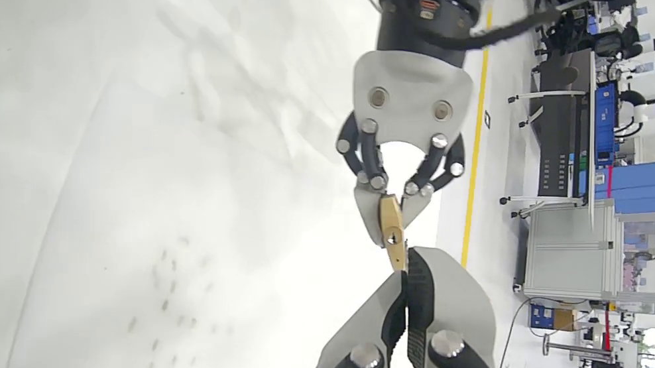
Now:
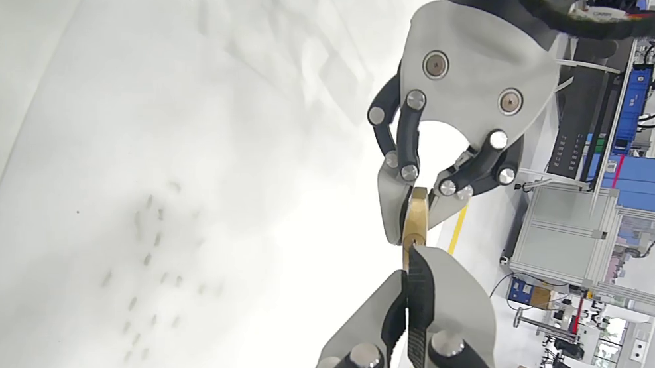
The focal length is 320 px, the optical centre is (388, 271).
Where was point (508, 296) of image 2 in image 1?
[531, 324]
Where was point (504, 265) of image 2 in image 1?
[518, 293]
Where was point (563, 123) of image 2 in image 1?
[543, 149]
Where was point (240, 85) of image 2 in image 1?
[232, 152]
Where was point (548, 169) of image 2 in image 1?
[539, 192]
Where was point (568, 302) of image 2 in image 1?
[595, 320]
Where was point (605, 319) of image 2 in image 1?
[638, 331]
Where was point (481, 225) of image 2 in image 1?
[487, 257]
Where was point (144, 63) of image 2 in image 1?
[151, 144]
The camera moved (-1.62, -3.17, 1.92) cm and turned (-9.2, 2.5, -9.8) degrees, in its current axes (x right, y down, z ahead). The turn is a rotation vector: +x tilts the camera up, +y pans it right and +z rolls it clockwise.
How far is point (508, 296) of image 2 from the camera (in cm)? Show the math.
Match in image 1: (531, 324)
Lens distortion: small
With the camera's turn undone = (531, 324) rotated by (9.2, -2.5, 9.8) degrees = (506, 293)
Parallax in y = 293 - 296 = -3 px, too small to triangulate
Depth by eye: about 354.7 cm
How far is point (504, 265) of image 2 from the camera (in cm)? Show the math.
Match in image 1: (518, 293)
Lens distortion: small
With the camera's turn undone = (518, 293) rotated by (9.2, -2.5, 9.8) degrees = (500, 262)
Parallax in x = 500 - 504 = -4 px, too small to triangulate
Depth by eye: about 329.4 cm
